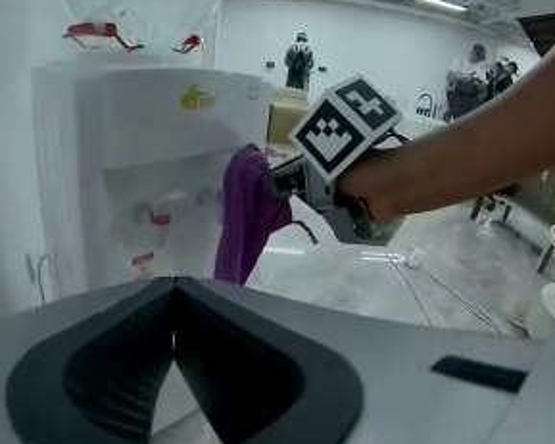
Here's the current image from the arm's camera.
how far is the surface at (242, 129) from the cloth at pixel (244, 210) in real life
11.7 centimeters.

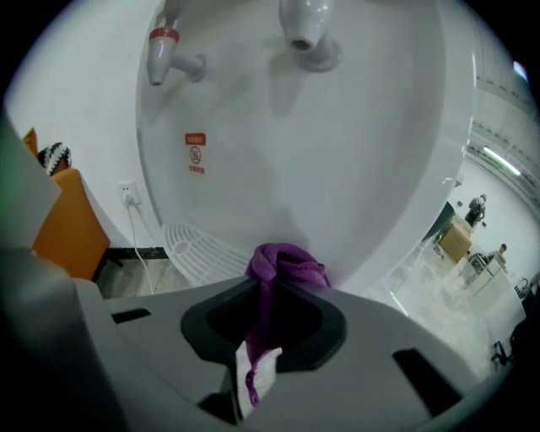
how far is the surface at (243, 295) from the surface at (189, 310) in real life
4.0 centimeters.

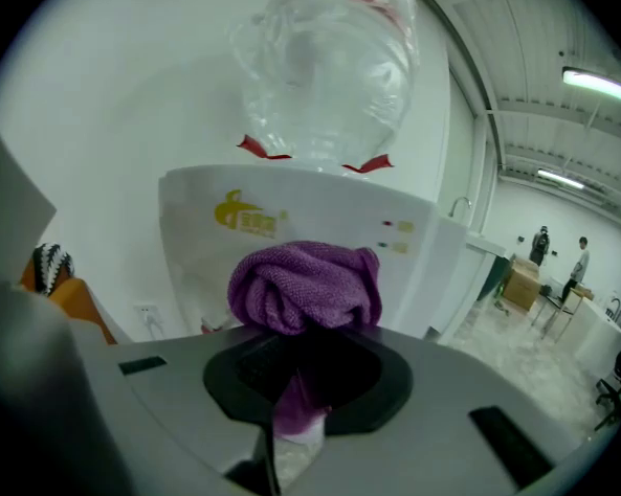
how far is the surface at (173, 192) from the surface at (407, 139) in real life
95.4 centimeters.

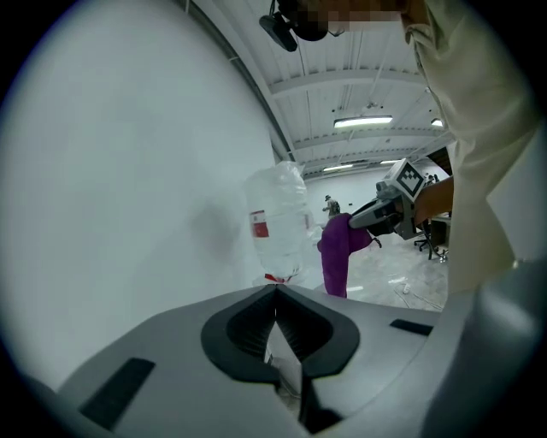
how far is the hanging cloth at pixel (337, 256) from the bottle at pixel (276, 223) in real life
28.9 centimeters.

